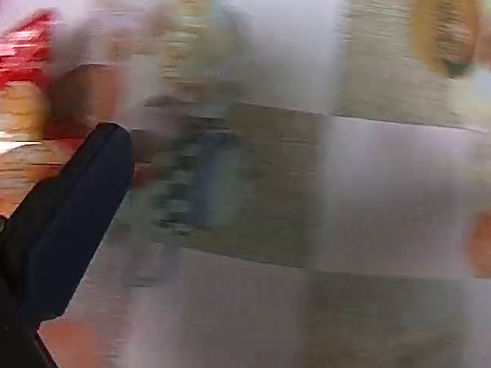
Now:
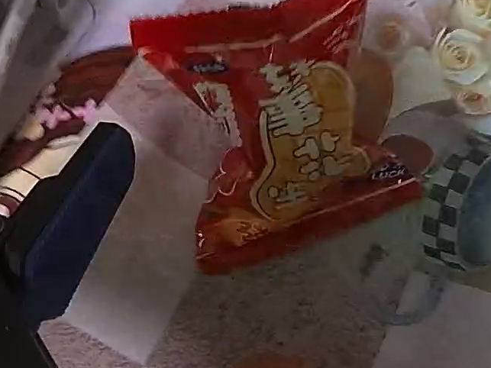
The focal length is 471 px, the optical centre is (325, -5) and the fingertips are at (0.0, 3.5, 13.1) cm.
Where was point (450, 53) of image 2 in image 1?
[167, 54]
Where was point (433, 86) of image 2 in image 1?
[155, 85]
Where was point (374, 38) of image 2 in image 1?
[103, 54]
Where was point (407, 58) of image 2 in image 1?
[132, 65]
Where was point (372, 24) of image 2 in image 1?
[100, 43]
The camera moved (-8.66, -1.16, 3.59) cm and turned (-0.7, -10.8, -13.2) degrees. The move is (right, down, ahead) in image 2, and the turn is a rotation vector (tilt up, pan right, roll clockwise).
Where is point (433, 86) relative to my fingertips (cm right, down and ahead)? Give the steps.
Same point in image 1: (155, 85)
Lens distortion: too large to triangulate
Estimated depth ~ 17.6 cm
Right of the camera ~ 4.2 cm
Down from the camera ~ 3.5 cm
From the fingertips = (right, down, depth) - fingertips = (4.2, 3.5, 17.6) - (0.0, 3.5, 13.1) = (4.2, 0.0, 4.5) cm
Between the fingers? no
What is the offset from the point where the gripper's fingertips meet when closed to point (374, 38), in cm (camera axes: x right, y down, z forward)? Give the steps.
Same point in image 1: (103, 54)
Lens distortion: too large to triangulate
Estimated depth ~ 18.6 cm
Right of the camera = (x - centre x) * depth / focal length = (374 - 325) * 18.6 / 471 = 1.9 cm
Down from the camera = (y - centre y) * depth / focal length = (38 - (-5)) * 18.6 / 471 = 1.7 cm
From the fingertips = (right, down, depth) - fingertips = (1.9, 1.7, 18.6) - (0.0, 3.5, 13.1) = (1.9, -1.8, 5.5) cm
Between the fingers? no
